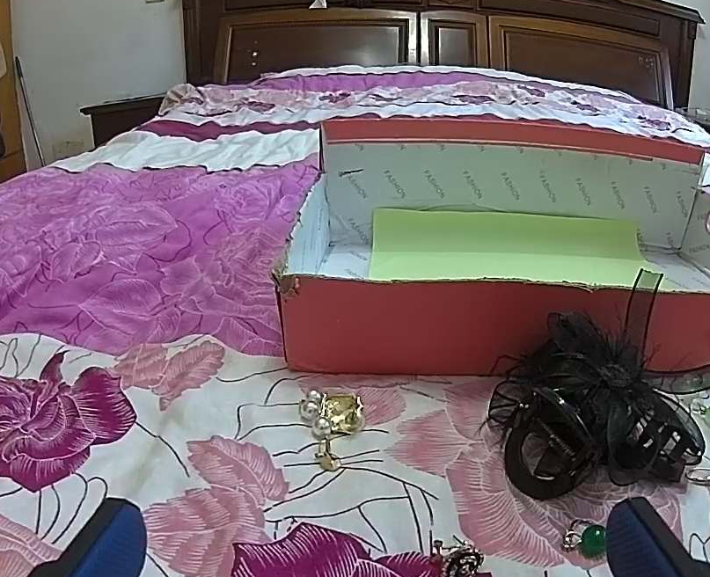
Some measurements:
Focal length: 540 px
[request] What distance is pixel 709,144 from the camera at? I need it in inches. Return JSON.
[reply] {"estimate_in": 42.2}
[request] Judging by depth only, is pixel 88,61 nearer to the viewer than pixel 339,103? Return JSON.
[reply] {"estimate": false}
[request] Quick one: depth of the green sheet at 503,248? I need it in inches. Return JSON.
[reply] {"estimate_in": 13.9}
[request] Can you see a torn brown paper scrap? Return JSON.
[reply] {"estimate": false}
